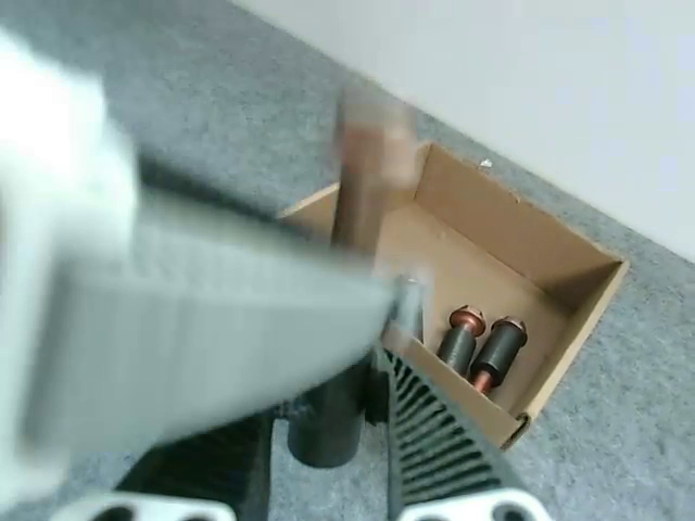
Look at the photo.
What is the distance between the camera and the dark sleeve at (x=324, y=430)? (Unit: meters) Depth: 0.112 m.
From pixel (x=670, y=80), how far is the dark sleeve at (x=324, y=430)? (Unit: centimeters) My estimate is 39.1 cm.
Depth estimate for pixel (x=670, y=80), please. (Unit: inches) Pixel (x=670, y=80) sits about 14.4 in away.
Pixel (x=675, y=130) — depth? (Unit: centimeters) Depth: 37.9 cm.
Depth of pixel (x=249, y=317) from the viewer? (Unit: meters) Its depth is about 0.063 m.
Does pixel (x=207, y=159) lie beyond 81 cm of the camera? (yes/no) no
